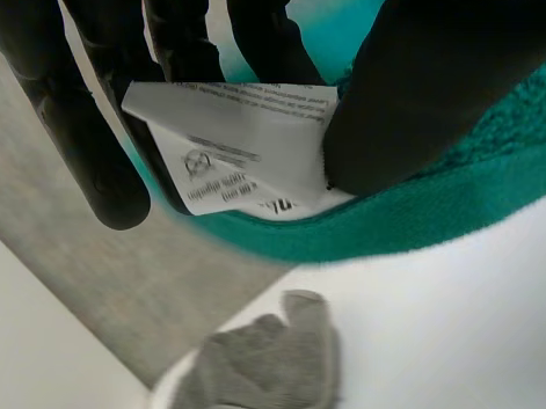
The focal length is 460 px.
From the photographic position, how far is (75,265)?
0.68m

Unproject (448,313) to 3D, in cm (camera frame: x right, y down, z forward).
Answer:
(15.4, 9.7, 40.8)

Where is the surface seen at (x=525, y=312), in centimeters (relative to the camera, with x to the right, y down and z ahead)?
(19.1, 8.2, 35.4)

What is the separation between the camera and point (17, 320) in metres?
0.57

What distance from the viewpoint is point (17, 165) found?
2.119 feet

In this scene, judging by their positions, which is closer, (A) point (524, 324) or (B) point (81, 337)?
(A) point (524, 324)

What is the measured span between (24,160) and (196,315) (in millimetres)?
355

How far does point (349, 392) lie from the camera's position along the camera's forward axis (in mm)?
404

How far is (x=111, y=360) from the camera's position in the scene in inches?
26.83

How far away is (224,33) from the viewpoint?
67.5 cm

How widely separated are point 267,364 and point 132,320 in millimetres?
377

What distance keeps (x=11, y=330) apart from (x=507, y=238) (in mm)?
578

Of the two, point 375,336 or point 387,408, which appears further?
point 375,336

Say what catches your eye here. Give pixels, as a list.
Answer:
- white printed care label (241, 160)

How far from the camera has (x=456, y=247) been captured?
0.48 m

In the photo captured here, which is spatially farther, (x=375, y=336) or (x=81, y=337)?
(x=81, y=337)

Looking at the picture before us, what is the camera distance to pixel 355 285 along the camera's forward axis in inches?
21.98

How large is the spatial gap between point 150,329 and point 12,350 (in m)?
0.23
